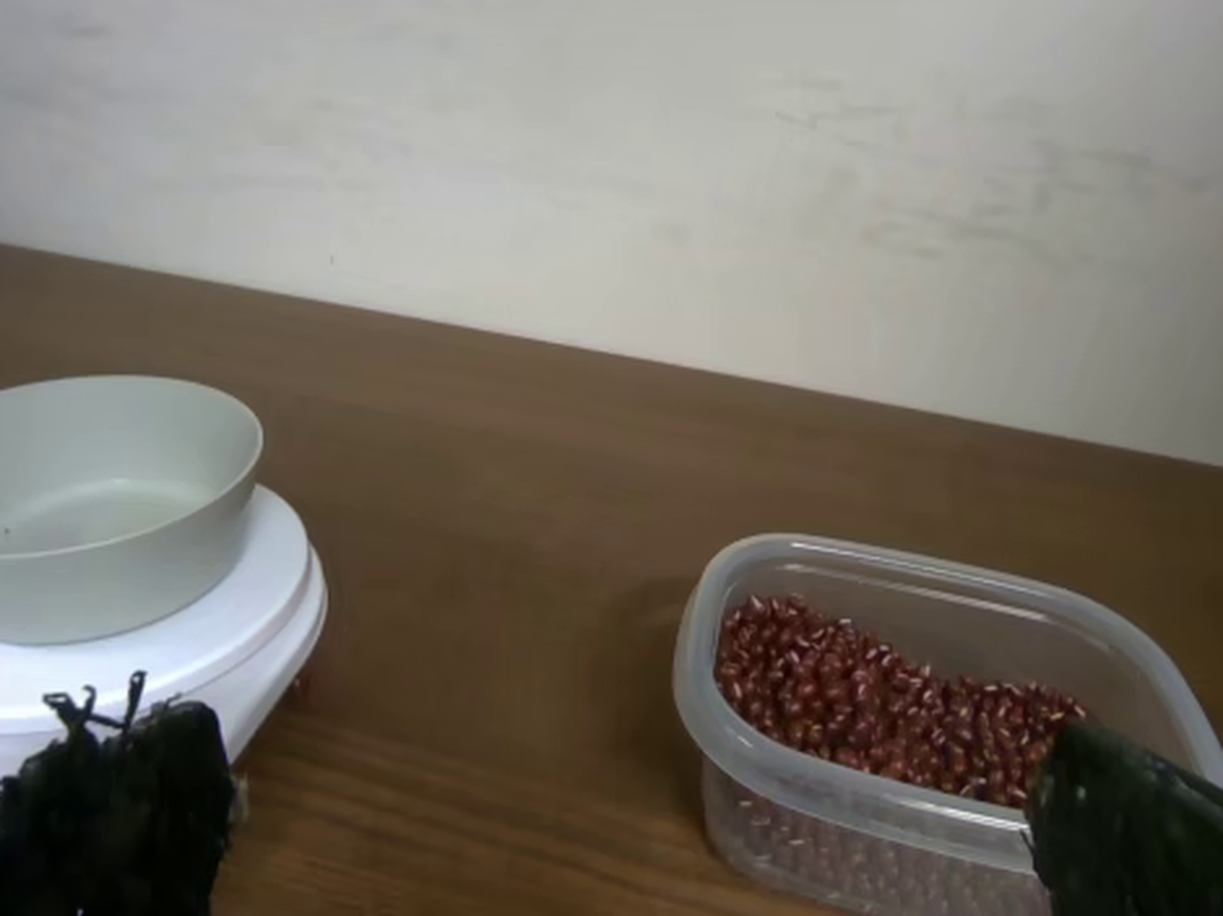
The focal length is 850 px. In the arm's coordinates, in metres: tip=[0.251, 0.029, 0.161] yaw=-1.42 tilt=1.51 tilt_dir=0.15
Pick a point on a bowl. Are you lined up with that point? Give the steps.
Bowl: pixel (53, 498)
Where the gripper would land if lowered straight down: below the picture
Offset right in the picture ≈ -0.223 m
Offset up in the picture ≈ 0.211 m
Picture right, in the arm's axes = (cos(yaw), sin(yaw)) = (cos(-1.42), sin(-1.42)) = (0.150, -0.989)
Picture up, in the arm's axes = (-sin(yaw), cos(yaw)) = (0.989, 0.150)
Move = offset right × picture right + offset up × picture up = -0.223 × (0.150, -0.989) + 0.211 × (0.989, 0.150) = (0.175, 0.252) m
Target = tip + move = (0.251, 0.029) + (0.175, 0.252) = (0.426, 0.281) m
Distance to move = √(0.175² + 0.252²) = 0.307 m
Lined up (within 0.02 m)? 0.307 ≥ 0.02, so no
